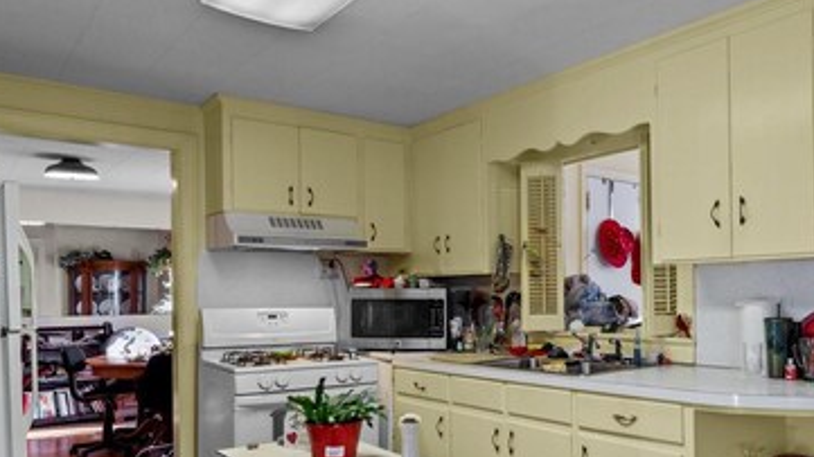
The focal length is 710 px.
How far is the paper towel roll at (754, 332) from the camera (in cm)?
295.5
